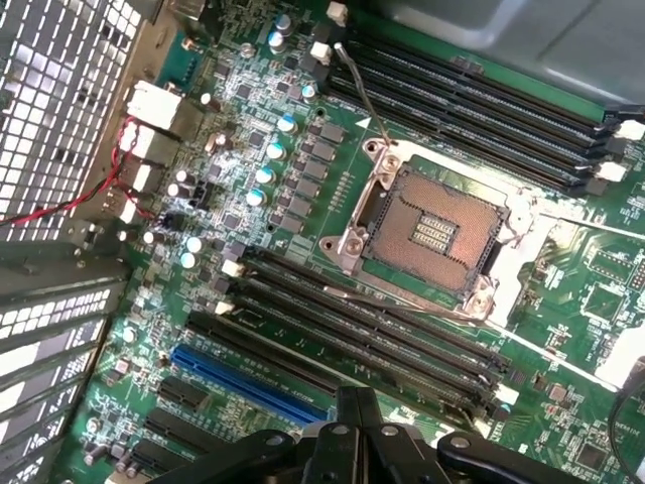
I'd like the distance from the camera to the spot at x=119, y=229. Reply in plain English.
In this image, the depth of the spot at x=119, y=229 is roughly 0.221 m.
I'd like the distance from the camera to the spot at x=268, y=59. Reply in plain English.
In this image, the depth of the spot at x=268, y=59 is roughly 0.212 m.
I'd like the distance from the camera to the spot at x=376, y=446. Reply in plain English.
In this image, the depth of the spot at x=376, y=446 is roughly 0.099 m.
